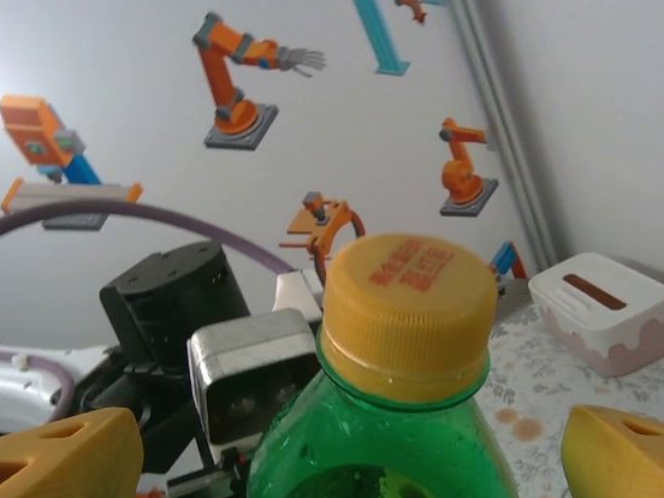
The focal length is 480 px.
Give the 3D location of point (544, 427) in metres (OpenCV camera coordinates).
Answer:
(0.280, 0.236, 0.608)

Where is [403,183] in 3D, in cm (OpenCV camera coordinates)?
(12.5, -11.4, 82.6)

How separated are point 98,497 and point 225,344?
0.079 m

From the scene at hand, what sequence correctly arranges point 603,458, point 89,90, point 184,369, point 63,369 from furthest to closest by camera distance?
point 89,90
point 63,369
point 184,369
point 603,458

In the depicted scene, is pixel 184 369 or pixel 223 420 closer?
pixel 223 420

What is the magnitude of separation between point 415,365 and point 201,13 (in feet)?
2.444

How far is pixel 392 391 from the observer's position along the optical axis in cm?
7.3

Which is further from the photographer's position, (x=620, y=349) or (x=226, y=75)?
(x=226, y=75)

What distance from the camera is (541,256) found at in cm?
92.4

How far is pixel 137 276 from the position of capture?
24.9cm

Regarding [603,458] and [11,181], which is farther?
[11,181]

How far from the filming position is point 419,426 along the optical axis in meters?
0.079

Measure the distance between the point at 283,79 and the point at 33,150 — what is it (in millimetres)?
373

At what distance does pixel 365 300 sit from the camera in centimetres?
7.2

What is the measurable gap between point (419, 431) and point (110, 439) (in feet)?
0.178

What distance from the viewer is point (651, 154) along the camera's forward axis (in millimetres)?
634

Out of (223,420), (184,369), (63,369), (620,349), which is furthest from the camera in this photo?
(620,349)

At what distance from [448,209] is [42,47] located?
2.190ft

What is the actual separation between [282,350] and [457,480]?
8.8 centimetres

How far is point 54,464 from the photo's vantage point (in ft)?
0.229

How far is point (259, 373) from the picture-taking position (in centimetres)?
15.7

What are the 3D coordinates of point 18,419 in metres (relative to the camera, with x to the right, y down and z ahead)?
(-0.212, 0.115, 0.324)

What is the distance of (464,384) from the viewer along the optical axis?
7.4 centimetres
